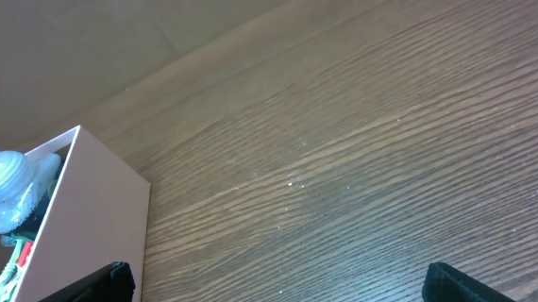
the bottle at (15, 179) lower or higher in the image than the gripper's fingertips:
higher
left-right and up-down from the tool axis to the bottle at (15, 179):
left: 210 millimetres / down: 39 millimetres
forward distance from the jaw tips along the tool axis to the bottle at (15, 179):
146 millimetres
